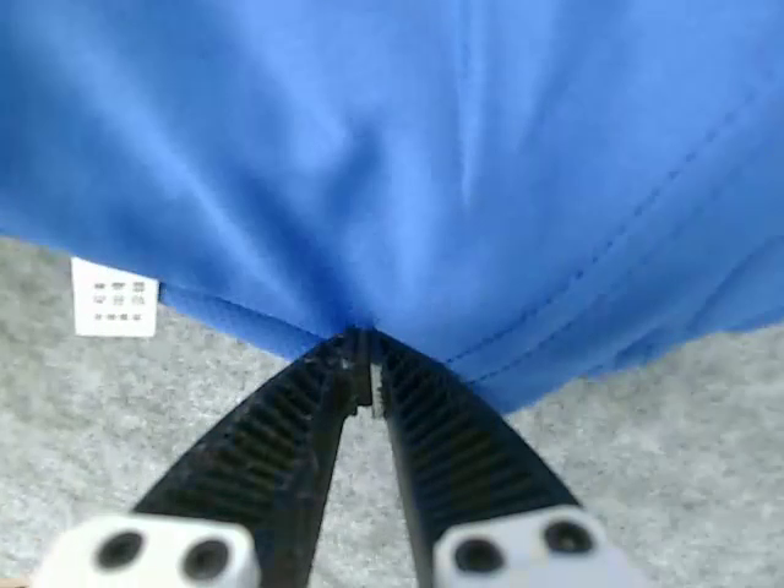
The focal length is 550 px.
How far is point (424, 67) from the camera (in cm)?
9.5
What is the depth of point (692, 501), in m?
0.144
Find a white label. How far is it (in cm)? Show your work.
Location: (116, 298)
Edge pixels: (74, 296), (158, 299)
Size in the image = √((158 - 74)² + (299 - 296)²) = 84 px
Real size ≈ 2.1 cm
Depth = focal length × real size / size in the image = 550 × 2.1 / 84 = 13.8 cm
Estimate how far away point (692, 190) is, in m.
0.101
